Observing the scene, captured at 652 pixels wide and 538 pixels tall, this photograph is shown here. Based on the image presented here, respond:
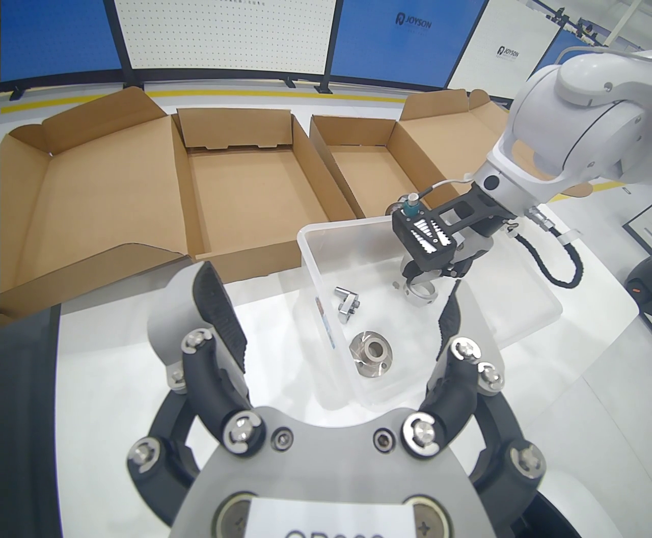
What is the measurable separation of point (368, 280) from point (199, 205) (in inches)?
11.77

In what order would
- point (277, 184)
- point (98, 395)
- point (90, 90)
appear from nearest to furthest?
point (98, 395) → point (277, 184) → point (90, 90)

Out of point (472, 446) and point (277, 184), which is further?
point (277, 184)

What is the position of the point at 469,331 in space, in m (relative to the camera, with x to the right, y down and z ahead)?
(0.053, 0.022, 0.088)

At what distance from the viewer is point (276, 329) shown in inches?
12.29

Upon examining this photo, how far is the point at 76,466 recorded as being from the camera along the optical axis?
20.5cm

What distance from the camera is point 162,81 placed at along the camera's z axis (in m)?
1.568

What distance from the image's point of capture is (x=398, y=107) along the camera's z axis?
2.009 metres

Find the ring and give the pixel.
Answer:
[418,295]

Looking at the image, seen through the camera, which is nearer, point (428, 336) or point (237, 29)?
point (428, 336)

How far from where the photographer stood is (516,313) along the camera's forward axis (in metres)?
0.341

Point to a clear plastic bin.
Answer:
[305, 249]

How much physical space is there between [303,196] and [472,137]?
0.416 metres

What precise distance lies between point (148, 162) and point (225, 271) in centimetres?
20.5

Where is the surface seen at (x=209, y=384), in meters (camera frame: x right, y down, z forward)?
(-0.035, 0.035, 0.073)

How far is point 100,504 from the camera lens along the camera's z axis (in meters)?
0.194

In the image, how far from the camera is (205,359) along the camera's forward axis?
78 millimetres

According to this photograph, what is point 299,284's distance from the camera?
0.352m

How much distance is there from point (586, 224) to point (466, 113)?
206.4 cm
